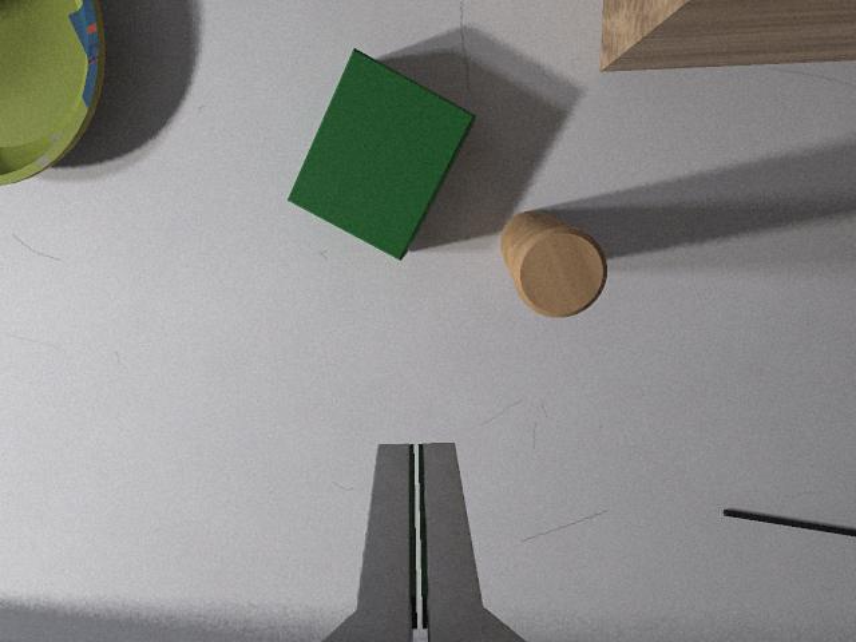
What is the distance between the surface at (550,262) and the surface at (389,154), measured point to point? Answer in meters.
0.075
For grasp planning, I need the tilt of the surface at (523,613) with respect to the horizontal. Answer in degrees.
0
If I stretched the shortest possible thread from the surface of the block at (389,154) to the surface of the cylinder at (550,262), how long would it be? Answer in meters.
0.029
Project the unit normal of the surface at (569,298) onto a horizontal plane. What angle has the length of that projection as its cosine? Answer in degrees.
90
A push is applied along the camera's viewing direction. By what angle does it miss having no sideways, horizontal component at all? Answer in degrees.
15
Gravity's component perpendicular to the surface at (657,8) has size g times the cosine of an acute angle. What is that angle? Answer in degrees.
90
